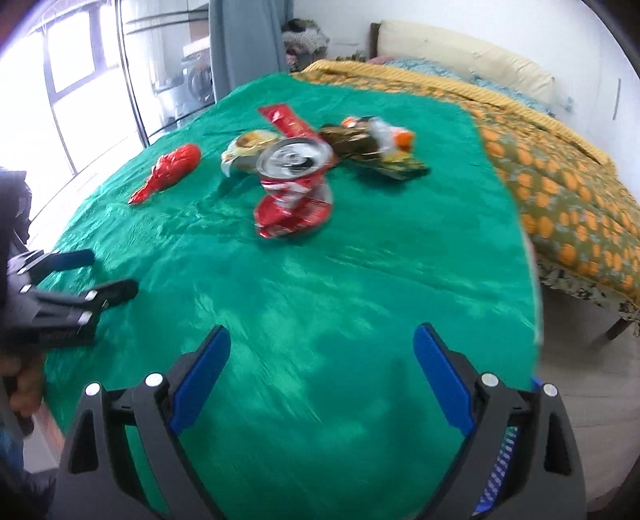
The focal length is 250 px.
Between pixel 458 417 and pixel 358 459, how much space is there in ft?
0.191

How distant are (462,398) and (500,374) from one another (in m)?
0.078

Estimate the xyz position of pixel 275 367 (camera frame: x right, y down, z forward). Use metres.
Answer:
(-0.023, 0.055, 0.124)

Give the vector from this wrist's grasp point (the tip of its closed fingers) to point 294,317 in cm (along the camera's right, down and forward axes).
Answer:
(-1.6, -0.6, 1.5)

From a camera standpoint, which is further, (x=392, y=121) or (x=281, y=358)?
(x=392, y=121)

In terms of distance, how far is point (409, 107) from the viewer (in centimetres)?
45.8

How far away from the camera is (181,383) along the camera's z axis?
0.068m

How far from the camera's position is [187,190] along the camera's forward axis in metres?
0.252

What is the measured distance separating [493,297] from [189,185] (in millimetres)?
329

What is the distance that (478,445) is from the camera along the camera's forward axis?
4.0 cm

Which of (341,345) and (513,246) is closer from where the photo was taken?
(341,345)

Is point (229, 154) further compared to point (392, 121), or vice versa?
point (392, 121)

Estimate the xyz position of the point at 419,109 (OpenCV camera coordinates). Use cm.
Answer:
(23.1, -35.6, 44.7)

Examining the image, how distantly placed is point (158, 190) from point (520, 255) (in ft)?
1.325

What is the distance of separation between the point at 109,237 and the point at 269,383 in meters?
0.254

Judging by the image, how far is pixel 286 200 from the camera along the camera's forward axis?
0.522 feet

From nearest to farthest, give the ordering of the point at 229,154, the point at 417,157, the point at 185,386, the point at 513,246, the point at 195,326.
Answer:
1. the point at 185,386
2. the point at 195,326
3. the point at 513,246
4. the point at 229,154
5. the point at 417,157

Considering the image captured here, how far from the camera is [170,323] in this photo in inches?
5.51

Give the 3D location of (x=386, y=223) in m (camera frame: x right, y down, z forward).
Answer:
(0.056, -0.034, 0.198)

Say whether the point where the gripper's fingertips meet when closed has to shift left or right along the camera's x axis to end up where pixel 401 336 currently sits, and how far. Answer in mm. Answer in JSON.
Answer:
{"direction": "right", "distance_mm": 47}

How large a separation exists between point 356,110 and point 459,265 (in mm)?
415

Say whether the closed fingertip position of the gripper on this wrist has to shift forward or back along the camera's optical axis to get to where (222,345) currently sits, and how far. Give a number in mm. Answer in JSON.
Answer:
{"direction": "back", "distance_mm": 23}

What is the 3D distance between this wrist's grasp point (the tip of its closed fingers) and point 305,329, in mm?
13

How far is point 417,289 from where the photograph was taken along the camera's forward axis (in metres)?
0.153

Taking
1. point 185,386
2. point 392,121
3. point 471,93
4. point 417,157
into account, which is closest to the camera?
point 185,386

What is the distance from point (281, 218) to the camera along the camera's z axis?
0.164 m

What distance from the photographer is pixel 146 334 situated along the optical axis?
134 mm
